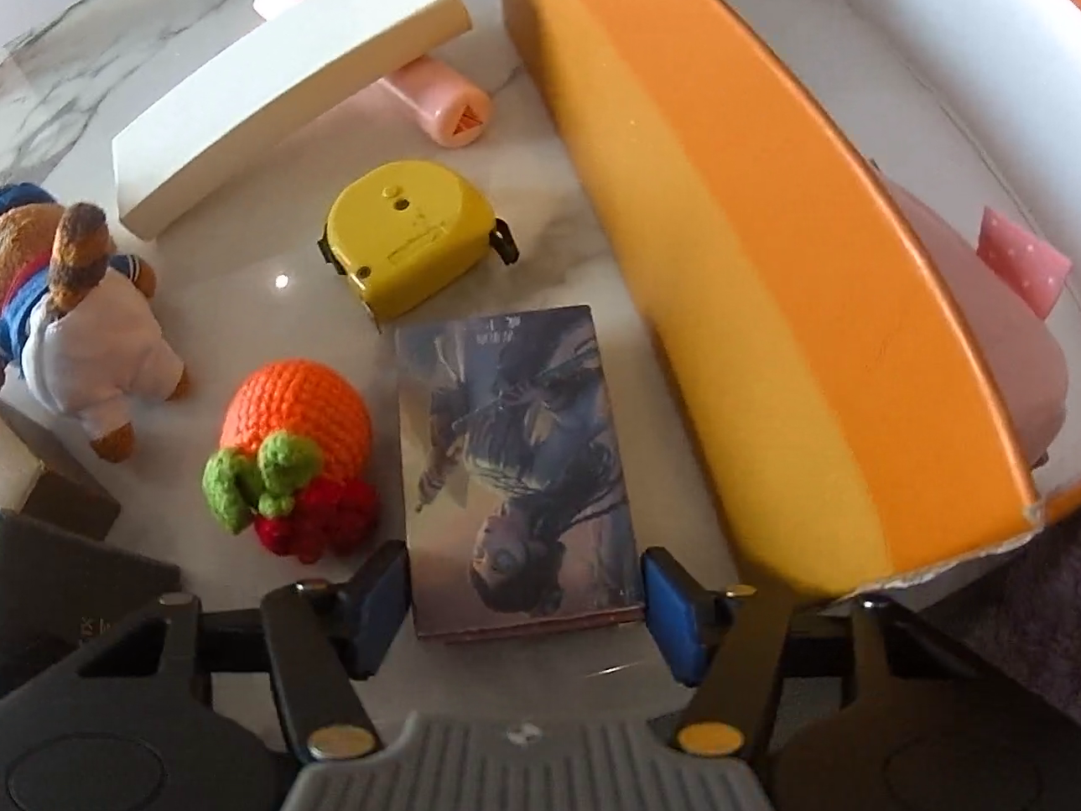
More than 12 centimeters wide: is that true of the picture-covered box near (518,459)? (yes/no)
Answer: No
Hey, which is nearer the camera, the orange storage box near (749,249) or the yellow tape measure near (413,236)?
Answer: The orange storage box
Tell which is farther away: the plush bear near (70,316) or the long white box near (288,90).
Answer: The long white box
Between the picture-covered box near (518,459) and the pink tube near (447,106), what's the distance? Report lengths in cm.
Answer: 14.0 centimeters
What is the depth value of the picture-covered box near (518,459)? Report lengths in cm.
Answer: 15.9 centimeters
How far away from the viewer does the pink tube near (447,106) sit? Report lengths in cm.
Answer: 21.5 centimeters
